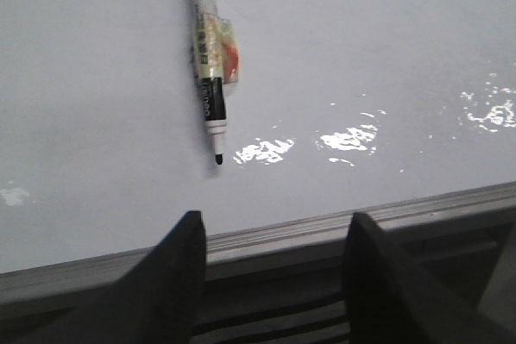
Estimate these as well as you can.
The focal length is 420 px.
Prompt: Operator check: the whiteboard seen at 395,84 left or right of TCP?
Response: right

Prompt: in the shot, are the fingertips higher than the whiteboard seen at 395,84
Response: no

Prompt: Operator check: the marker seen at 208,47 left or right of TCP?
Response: left

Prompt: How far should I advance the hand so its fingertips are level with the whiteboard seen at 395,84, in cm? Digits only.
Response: 20.4

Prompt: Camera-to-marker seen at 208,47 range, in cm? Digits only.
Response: 26.8

